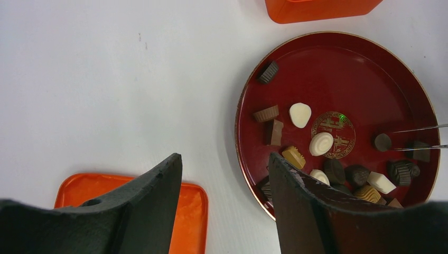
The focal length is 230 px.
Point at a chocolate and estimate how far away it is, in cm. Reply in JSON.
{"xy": [333, 169], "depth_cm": 31.3}
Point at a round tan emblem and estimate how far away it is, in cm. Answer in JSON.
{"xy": [332, 123], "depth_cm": 33.7}
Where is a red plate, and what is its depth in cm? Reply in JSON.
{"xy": [341, 75], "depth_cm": 35.2}
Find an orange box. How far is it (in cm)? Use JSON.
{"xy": [297, 12], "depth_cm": 33.6}
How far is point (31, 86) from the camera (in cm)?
30.0
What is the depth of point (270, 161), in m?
0.138
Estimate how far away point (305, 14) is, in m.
0.341
